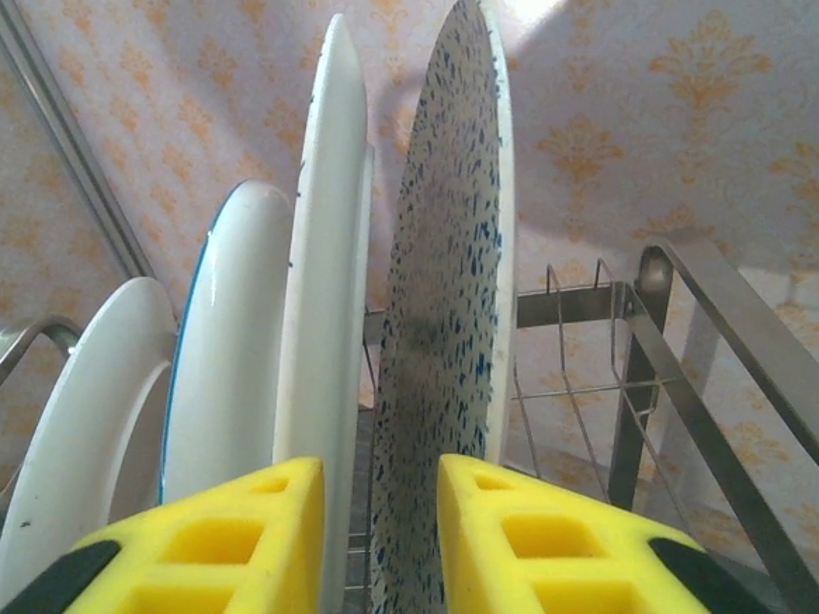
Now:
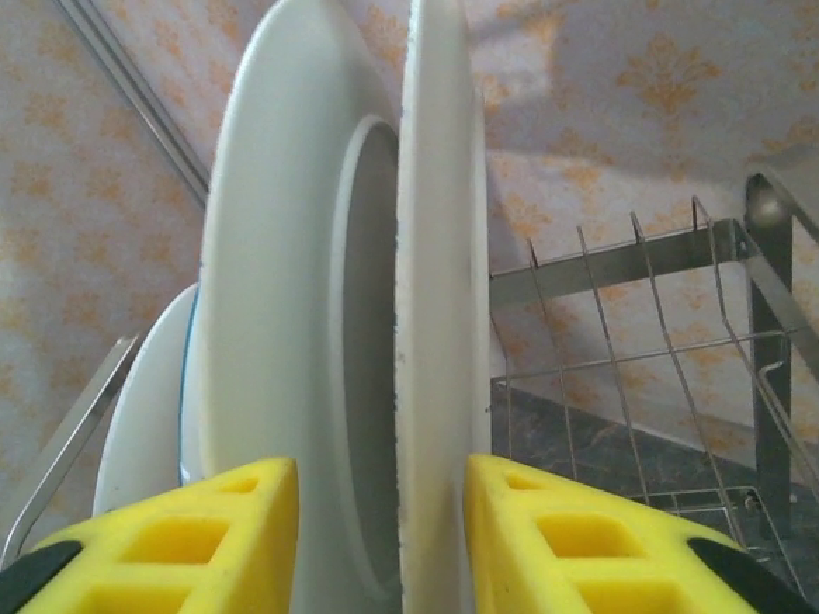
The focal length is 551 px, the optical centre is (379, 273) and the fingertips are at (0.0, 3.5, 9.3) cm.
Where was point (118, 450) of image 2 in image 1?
[45, 452]
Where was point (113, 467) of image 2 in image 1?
[37, 472]
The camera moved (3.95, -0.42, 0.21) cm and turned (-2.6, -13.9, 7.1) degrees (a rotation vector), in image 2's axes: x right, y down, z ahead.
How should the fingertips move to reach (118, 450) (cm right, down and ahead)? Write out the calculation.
Match in image 1: (45, 452)
Lens distortion: small
Without the rotation = (45, 452) rotated by (2.6, 13.9, -7.1) degrees = (230, 436)
Disparity in x = 230 - 118 = 112 px
Pixels from centre = 230 - 379 = -149 px
Depth = (focal length × move right - pixels from centre × move ahead) / disparity = (551 × 3.95 - (-149) × 0.21) / 112 = (2176.45 - (-31.29)) / 112 = 2207.74 / 112 = 19.7 cm
Right of the camera = (x - centre x) × depth / focal length = (118 - 379) × 19.7 / 551 = -9.3 cm
Down from the camera = (y - centre y) × depth / focal length = (450 - 273) × 19.7 / 551 = 6.3 cm
Offset = (right, down, depth) - fingertips = (-9.3, 6.3, 19.7) - (0.0, 3.5, 9.3) = (-9.3, 2.8, 10.4) cm
Would the fingertips close on that exact spot? no
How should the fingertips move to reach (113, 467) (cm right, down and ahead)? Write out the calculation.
Match in image 1: (37, 472)
Lens distortion: small
Without the rotation = (37, 472) rotated by (2.6, 13.9, -7.1) degrees = (226, 454)
Disparity in x = 226 - 113 = 113 px
Pixels from centre = 226 - 379 = -153 px
Depth = (focal length × move right - pixels from centre × move ahead) / disparity = (551 × 3.95 - (-153) × 0.21) / 113 = (2176.45 - (-32.13)) / 113 = 2208.58 / 113 = 19.5 cm
Right of the camera ≈ -9.6 cm
Down from the camera ≈ 7.0 cm
Offset = (right, down, depth) - fingertips = (-9.6, 7.0, 19.5) - (0.0, 3.5, 9.3) = (-9.6, 3.5, 10.2) cm
Would the fingertips close on that exact spot? no
